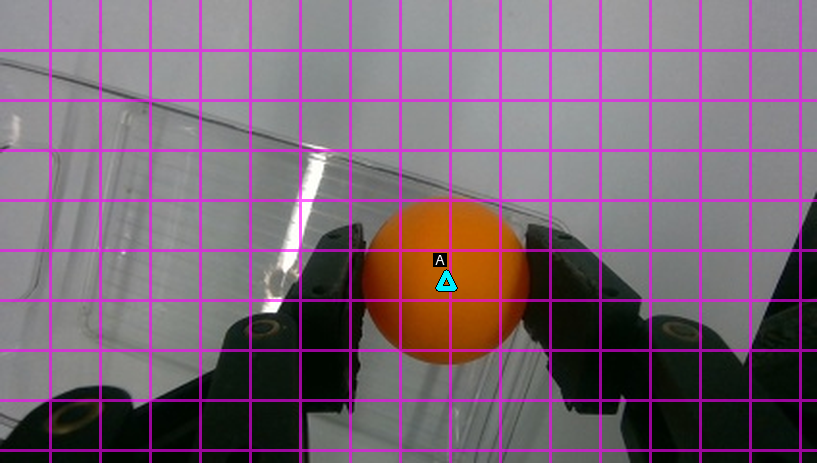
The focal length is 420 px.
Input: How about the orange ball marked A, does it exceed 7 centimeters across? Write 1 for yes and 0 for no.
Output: 0
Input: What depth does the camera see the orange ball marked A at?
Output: ~7.8 centimeters
